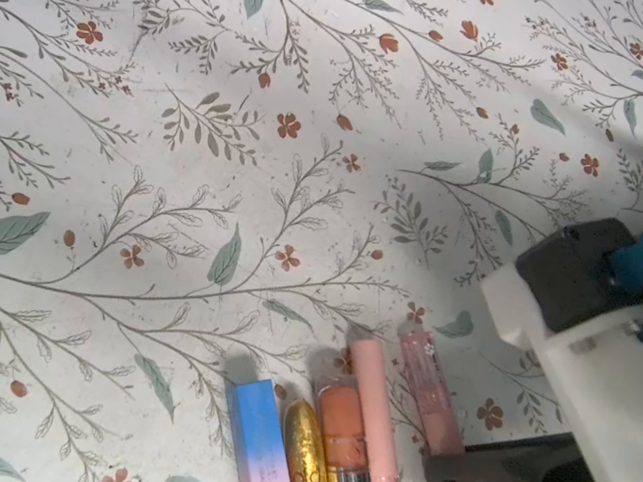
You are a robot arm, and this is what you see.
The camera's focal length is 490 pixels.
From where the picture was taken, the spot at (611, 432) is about 19.3 cm away.
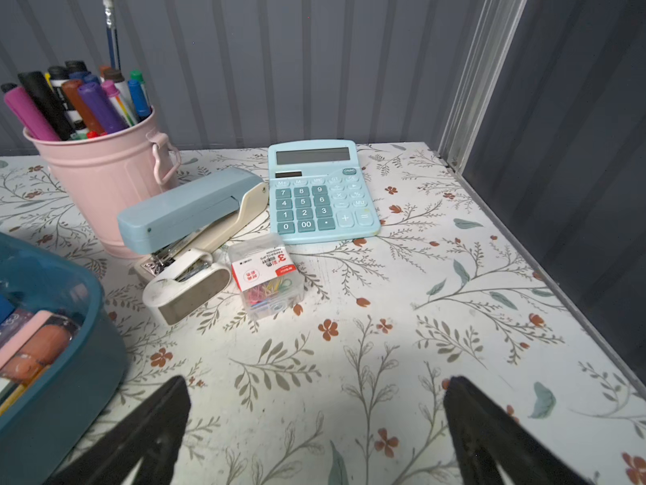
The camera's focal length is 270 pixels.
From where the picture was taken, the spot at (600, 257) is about 26.7 cm away.
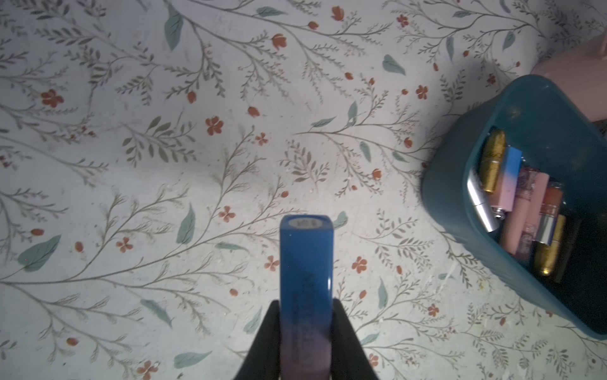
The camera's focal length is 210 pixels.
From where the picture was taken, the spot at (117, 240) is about 18.3 cm away.
